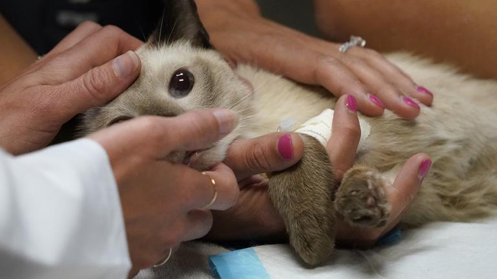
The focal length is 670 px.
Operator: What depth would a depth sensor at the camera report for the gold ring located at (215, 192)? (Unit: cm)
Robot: ~35.3 centimetres
